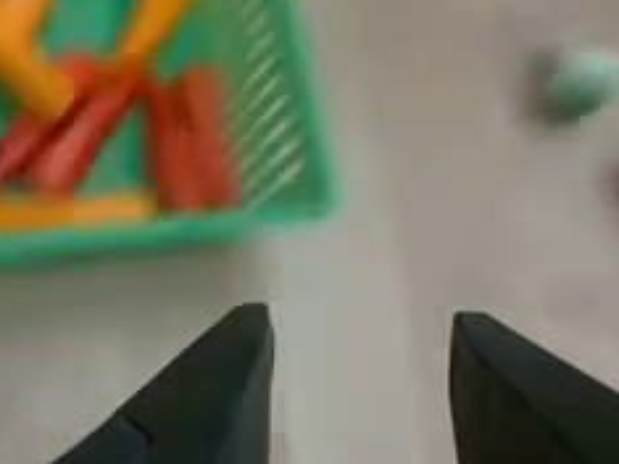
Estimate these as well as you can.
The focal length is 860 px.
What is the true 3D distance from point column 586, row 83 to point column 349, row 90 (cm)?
Approximately 9.1 centimeters.
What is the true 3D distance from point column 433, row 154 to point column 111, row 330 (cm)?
Approximately 13.4 centimeters.
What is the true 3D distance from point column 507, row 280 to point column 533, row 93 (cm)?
Approximately 8.2 centimeters.
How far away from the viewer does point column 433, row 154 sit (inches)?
12.4 inches.
